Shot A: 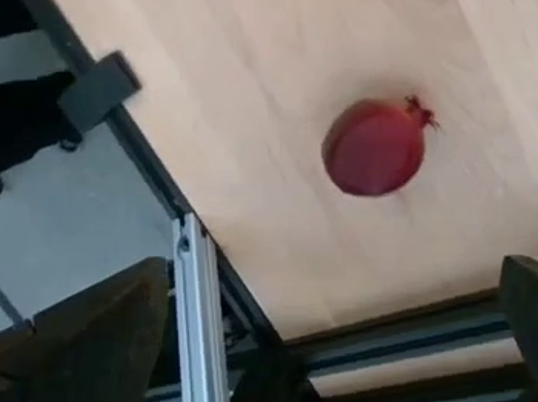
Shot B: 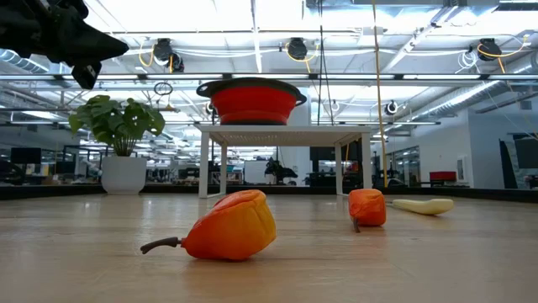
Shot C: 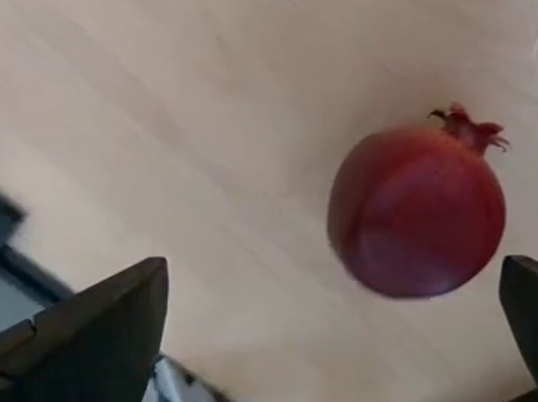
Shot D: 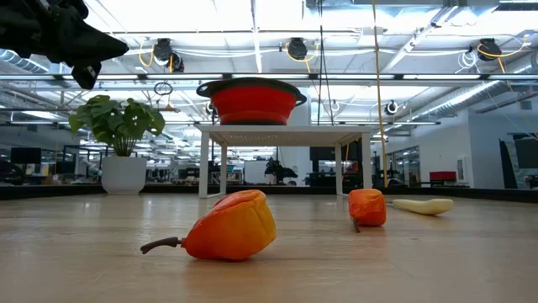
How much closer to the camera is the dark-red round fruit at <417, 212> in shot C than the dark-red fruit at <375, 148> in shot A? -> 9.5 centimeters
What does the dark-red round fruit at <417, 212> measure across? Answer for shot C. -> roughly 4.4 centimeters
